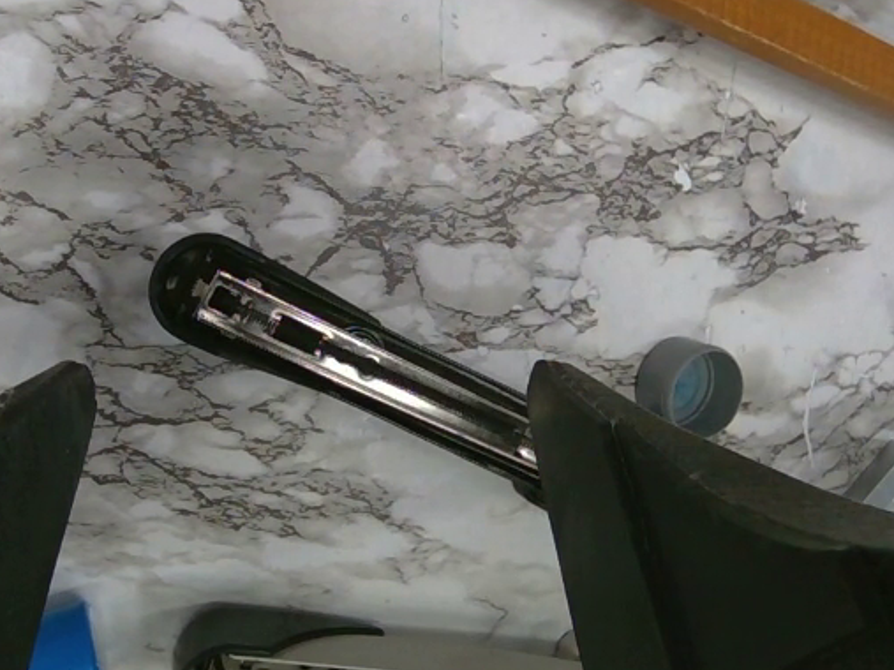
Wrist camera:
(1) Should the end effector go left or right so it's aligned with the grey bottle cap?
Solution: right
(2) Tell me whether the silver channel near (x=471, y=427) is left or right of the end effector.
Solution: right
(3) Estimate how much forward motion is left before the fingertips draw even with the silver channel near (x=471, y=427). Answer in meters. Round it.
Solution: 0.03 m
